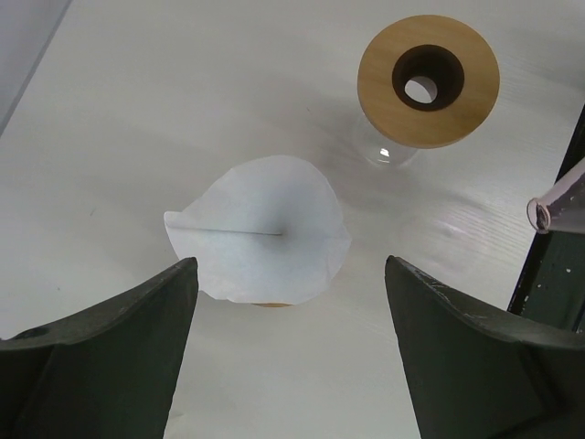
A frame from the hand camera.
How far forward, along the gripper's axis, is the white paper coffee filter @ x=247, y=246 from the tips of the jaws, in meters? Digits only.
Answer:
0.051
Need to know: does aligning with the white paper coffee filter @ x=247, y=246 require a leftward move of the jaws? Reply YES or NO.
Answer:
YES
